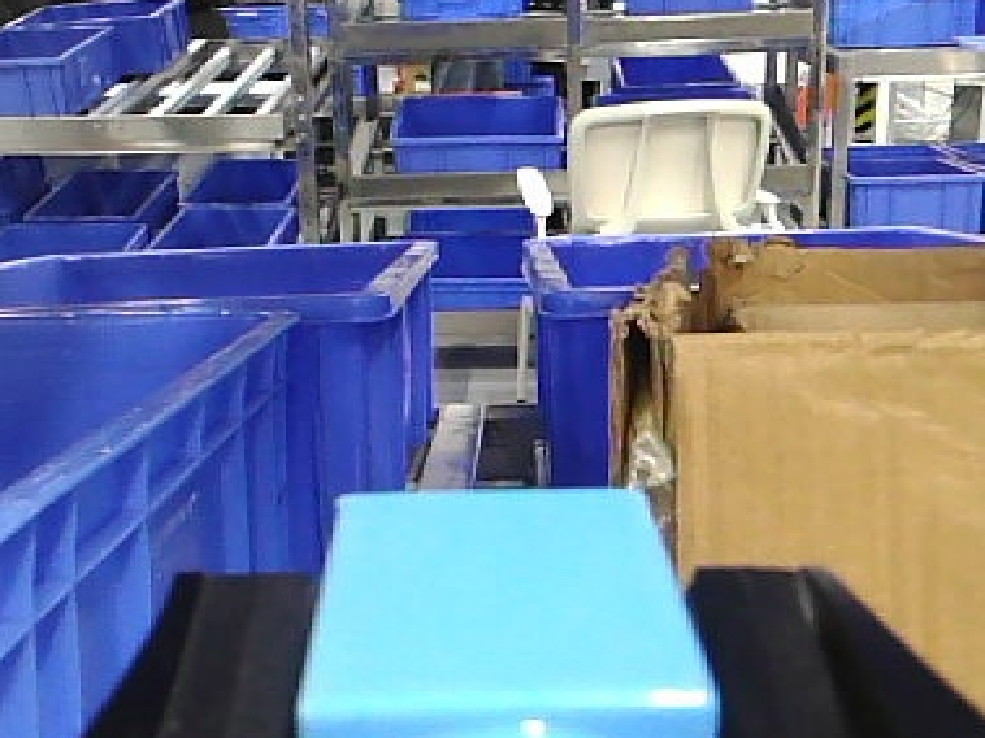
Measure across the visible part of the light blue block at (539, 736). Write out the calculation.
Real size: about 2.8 cm
Edge pixels: (300, 736), (716, 736)
Size in pixels = 716 - 300 = 416 px
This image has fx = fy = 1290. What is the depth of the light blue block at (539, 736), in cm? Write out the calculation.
Distance from the camera = focal length * real size / size in pixels = 1290 * 2.8 / 416 = 8.7 cm
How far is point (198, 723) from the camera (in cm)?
8.9
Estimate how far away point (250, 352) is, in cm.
51.5
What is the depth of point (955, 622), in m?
0.358
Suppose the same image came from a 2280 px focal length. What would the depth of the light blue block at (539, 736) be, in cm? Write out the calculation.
Distance from the camera = focal length * real size / size in pixels = 2280 * 2.8 / 416 = 15.3 cm
